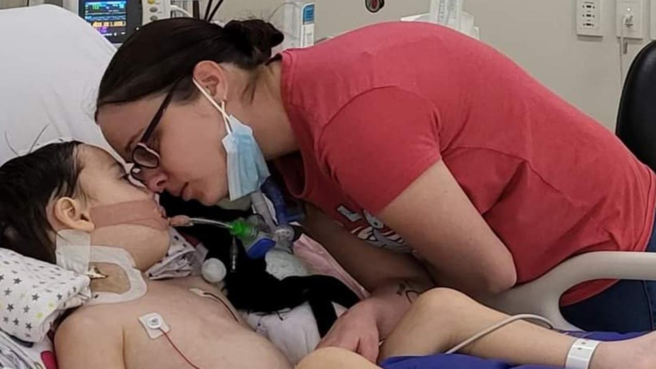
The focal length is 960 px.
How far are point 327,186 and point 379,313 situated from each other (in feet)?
0.85

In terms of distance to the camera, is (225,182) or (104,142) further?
(104,142)

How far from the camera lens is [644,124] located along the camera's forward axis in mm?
2119

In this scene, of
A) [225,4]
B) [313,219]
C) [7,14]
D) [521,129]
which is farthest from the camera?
[225,4]

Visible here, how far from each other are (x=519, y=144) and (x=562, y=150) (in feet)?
0.30

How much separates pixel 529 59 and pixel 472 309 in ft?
5.53

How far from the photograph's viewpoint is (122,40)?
2615 millimetres

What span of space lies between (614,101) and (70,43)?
164 cm

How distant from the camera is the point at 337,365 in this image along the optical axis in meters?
1.35

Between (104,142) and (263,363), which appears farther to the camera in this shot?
(104,142)

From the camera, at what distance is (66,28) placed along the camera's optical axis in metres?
2.22

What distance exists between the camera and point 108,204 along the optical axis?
5.63 ft

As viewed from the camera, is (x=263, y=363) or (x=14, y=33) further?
(x=14, y=33)

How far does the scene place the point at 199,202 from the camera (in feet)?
5.77

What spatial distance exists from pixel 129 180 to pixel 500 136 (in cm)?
68

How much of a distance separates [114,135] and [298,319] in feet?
1.67

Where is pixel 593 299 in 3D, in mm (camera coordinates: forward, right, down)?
(1708, 473, 204)

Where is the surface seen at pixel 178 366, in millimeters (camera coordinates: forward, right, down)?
(1596, -249, 304)

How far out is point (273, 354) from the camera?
167cm

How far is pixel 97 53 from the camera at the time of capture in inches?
87.4

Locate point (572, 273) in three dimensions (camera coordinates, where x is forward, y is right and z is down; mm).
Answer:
(1641, 419, 153)

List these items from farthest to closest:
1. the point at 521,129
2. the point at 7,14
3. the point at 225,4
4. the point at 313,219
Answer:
the point at 225,4 > the point at 7,14 > the point at 313,219 > the point at 521,129

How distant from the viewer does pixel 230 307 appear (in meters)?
1.85
